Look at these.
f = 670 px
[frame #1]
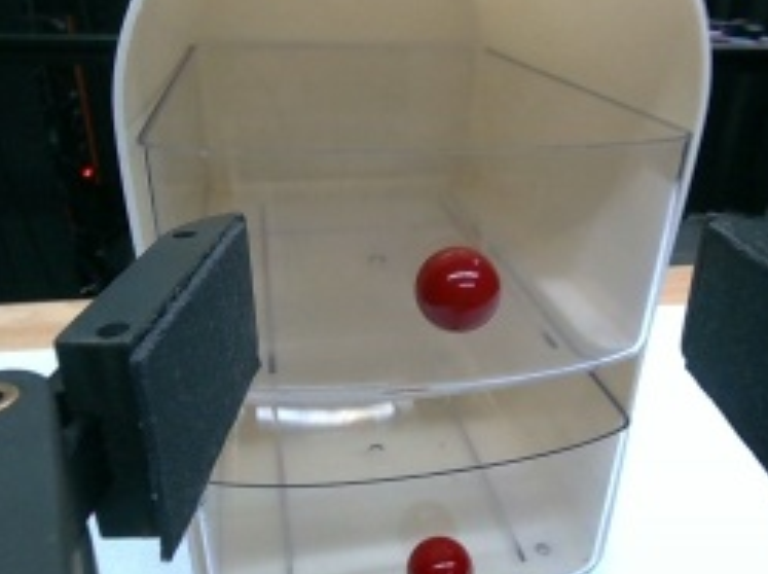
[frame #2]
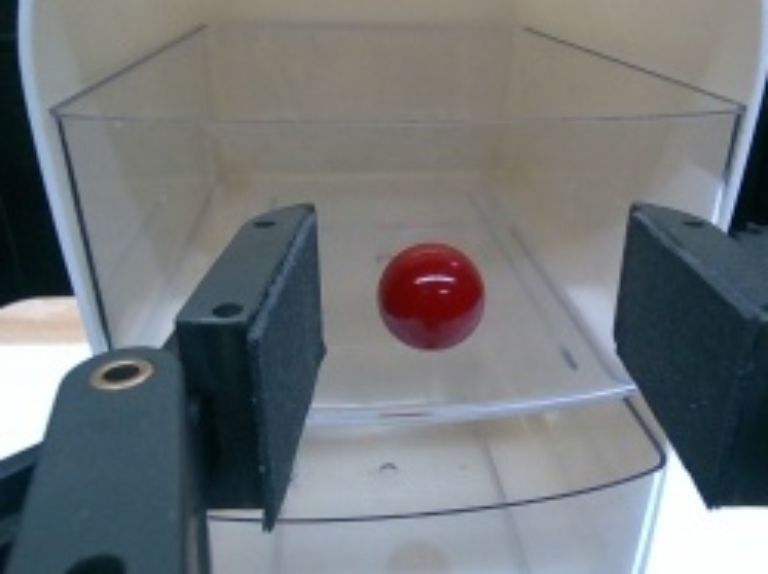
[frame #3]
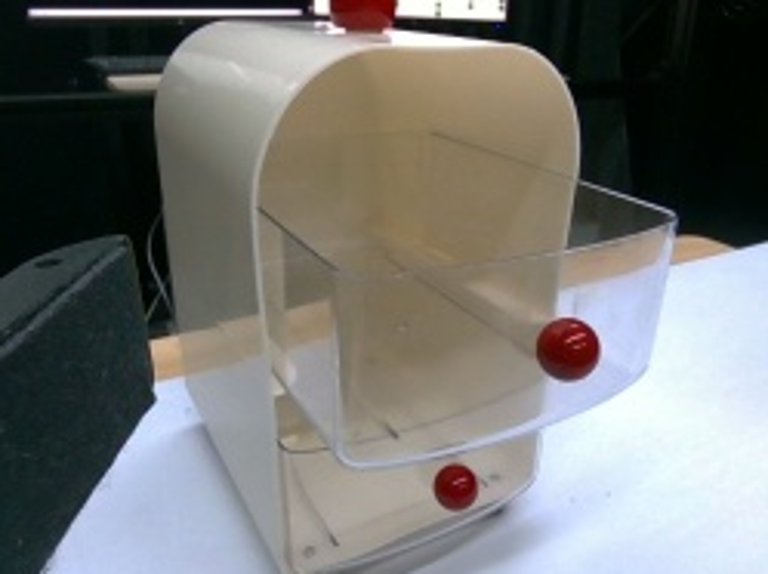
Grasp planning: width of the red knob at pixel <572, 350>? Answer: Approximately 1.6 cm.
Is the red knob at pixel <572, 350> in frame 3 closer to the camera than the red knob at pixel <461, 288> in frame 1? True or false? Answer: False.
